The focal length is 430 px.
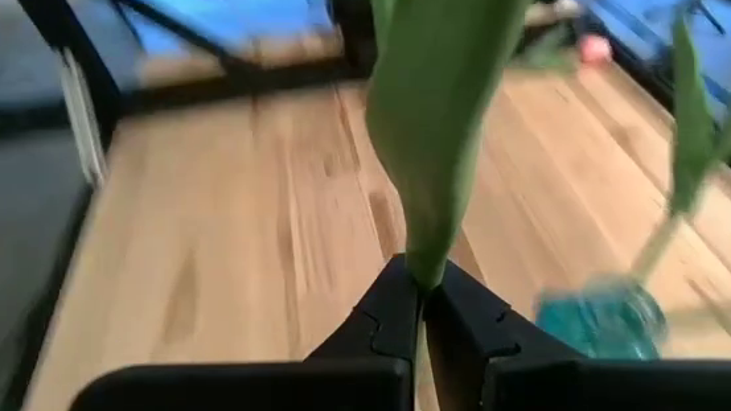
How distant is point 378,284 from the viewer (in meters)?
0.086

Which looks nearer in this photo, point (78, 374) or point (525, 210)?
point (78, 374)

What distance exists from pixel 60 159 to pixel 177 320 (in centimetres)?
33.1

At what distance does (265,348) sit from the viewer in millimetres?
377

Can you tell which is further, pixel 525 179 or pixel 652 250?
pixel 525 179

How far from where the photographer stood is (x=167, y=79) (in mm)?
662

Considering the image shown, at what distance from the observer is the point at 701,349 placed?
13.33 inches

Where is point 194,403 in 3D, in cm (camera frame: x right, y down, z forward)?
(-1.4, 1.7, 3.6)

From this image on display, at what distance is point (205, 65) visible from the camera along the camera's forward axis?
683 millimetres

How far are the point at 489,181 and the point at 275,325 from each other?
277 millimetres

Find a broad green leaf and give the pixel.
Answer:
[450, 94]

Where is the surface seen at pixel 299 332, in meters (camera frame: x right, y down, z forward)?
(-0.058, 0.112, 0.385)

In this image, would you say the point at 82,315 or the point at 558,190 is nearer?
the point at 82,315

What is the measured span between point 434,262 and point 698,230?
0.453 meters

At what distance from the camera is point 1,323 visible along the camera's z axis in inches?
16.39

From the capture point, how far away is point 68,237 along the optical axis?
48.5 centimetres

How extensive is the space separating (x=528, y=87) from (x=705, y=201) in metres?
0.264

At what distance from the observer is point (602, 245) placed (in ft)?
1.361
